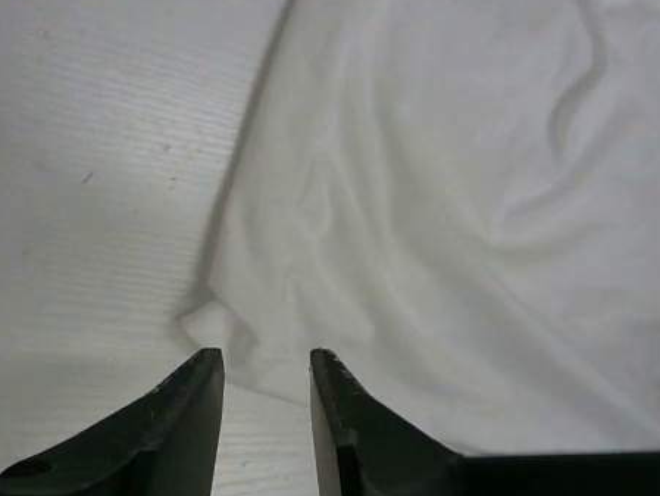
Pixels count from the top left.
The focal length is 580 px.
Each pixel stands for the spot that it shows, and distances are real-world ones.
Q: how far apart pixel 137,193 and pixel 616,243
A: 29.1 centimeters
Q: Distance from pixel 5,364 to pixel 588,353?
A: 31.8 centimeters
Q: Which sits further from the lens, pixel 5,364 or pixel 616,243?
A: Pixel 616,243
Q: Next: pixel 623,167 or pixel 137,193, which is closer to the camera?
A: Pixel 137,193
